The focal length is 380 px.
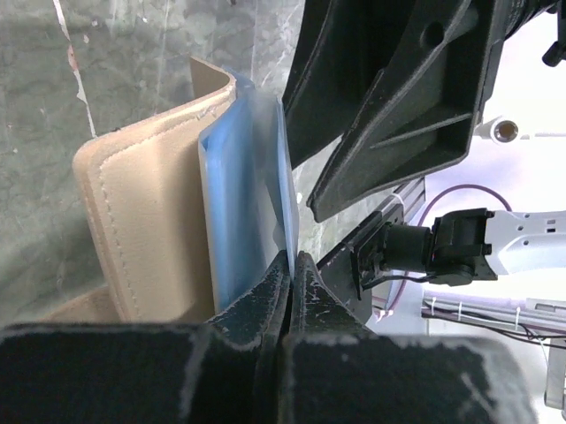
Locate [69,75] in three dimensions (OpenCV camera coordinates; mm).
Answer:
(-91, -59, 171)

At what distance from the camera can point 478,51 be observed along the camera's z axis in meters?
0.141

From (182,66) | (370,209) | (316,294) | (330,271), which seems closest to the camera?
(316,294)

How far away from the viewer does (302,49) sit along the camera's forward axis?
0.172 metres

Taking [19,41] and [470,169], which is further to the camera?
[470,169]

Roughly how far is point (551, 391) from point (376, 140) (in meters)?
0.857

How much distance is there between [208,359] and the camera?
3.7 cm

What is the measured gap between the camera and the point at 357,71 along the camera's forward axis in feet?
0.618

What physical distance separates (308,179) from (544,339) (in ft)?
2.199

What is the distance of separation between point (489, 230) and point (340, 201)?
1.103 ft

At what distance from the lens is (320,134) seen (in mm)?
192

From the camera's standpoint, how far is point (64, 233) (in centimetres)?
17.2

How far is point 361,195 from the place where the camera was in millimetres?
166

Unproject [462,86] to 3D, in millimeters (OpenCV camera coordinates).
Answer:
(75, -52, 153)

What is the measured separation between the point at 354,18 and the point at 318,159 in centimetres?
19.9

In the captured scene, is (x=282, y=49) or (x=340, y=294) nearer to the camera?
(x=282, y=49)

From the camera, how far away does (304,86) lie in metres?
0.170

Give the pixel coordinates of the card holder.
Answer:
(147, 213)
